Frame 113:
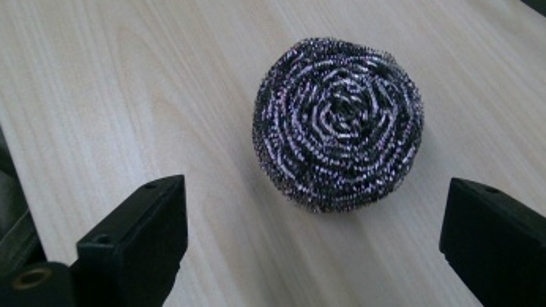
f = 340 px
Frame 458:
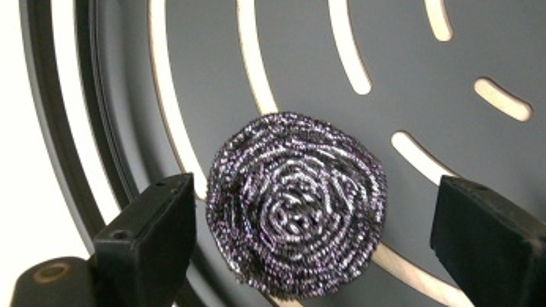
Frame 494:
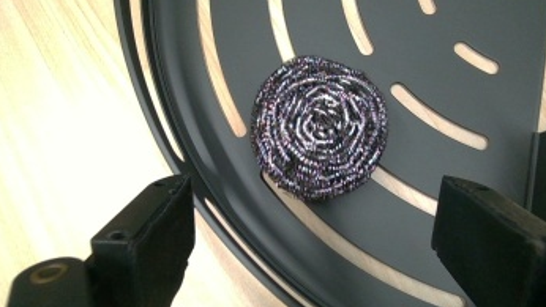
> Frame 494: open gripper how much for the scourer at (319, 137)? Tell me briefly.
That'd be about 5.8 cm.
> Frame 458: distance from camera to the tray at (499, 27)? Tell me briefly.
Estimated at 14.3 cm.
